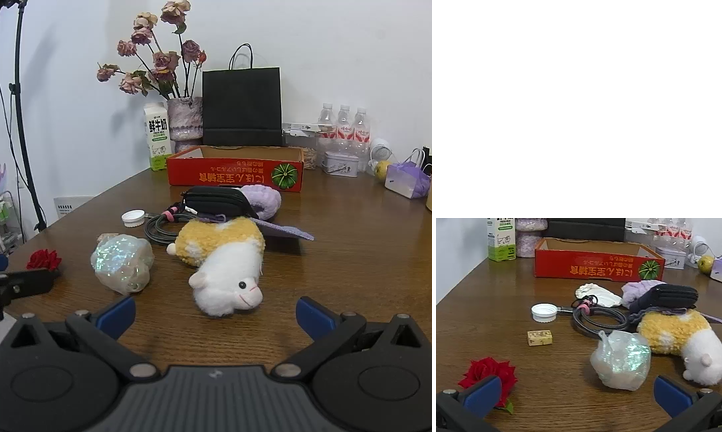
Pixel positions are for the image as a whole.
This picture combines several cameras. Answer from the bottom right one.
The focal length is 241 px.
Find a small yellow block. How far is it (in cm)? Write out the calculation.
Position in the image: (540, 337)
Opposite edges: (527, 338), (552, 337)
Span in the image = sqrt((552 - 527)**2 + (338 - 337)**2) = 25 px
True span ~ 3.4 cm
Depth = focal length * true span / span in the image = 241 * 3.4 / 25 = 32.8 cm
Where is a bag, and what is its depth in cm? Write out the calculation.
Position in the image: (620, 360)
Opposite edges: (591, 356), (650, 364)
Span in the image = sqrt((650 - 591)**2 + (364 - 356)**2) = 60 px
True span ~ 6.0 cm
Depth = focal length * true span / span in the image = 241 * 6.0 / 60 = 24.1 cm
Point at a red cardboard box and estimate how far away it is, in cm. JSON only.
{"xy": [598, 264], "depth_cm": 56.5}
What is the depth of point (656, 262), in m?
0.567
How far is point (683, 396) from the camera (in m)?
0.101
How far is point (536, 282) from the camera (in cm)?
55.0
